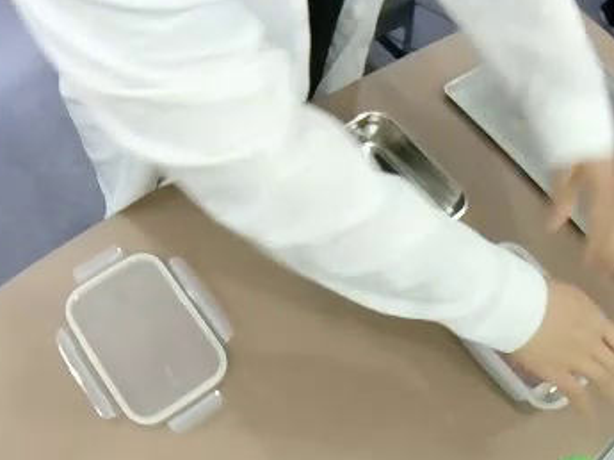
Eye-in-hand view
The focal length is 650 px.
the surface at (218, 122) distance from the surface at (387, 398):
38.3 centimeters
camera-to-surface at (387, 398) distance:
69.9 centimeters
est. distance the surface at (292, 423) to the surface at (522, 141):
52.6 centimeters
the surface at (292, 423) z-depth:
67.6 centimeters
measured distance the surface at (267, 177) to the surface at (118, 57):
14.5 centimeters
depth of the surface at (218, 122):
47.4 centimeters
